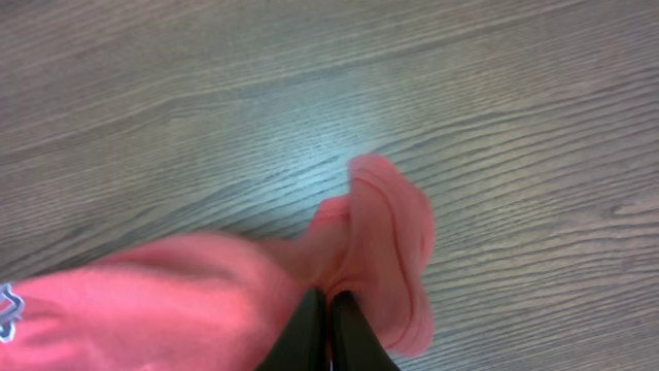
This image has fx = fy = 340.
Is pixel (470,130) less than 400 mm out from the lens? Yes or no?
Yes.
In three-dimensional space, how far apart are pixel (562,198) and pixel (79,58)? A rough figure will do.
Roughly 511 mm in a straight line.
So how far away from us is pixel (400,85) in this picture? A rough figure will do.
Maybe 333 mm.
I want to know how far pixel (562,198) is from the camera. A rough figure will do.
320 mm.
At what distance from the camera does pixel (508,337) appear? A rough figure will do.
Roughly 315 mm from the viewpoint.
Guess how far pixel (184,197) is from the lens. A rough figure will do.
The depth is 335 mm.
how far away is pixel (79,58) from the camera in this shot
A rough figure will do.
It's 349 mm away.
